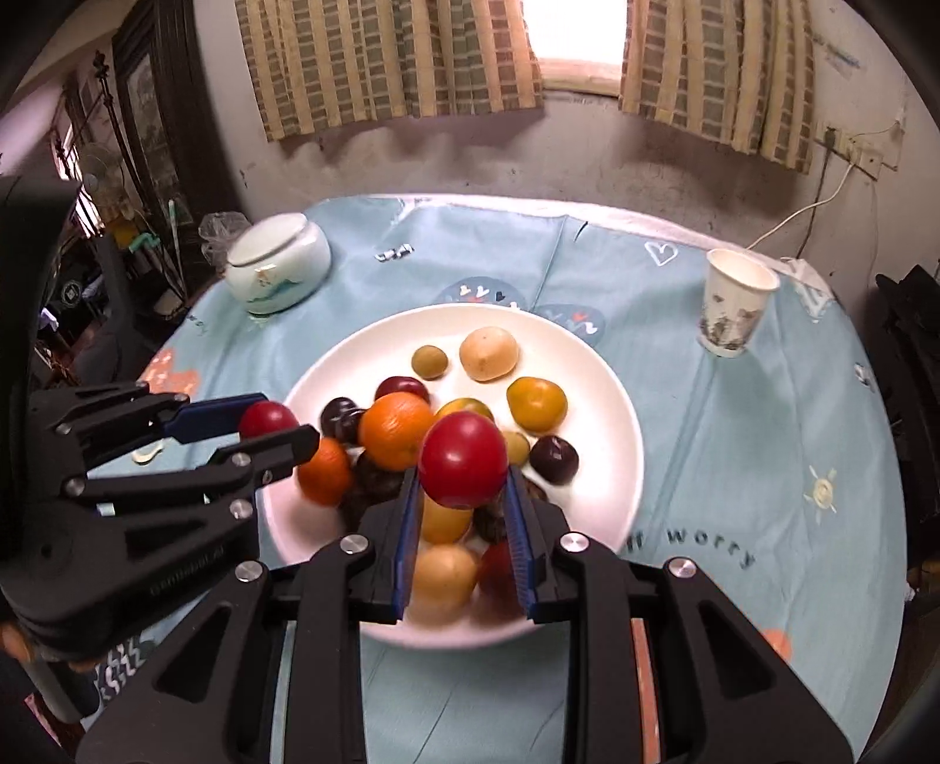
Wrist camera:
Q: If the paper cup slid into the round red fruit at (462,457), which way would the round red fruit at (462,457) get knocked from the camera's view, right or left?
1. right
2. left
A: 2
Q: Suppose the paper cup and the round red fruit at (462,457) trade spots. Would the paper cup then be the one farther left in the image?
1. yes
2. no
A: 1
